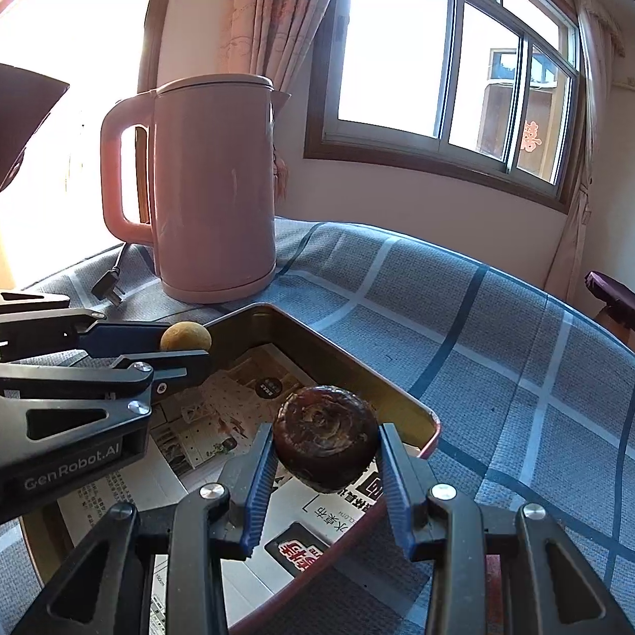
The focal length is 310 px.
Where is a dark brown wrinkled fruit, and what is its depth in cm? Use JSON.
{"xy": [325, 431], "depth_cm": 10.6}
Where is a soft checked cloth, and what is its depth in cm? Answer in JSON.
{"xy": [551, 415], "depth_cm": 21.0}
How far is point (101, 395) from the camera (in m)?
0.083
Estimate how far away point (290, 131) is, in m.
0.807
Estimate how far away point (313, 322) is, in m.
0.286
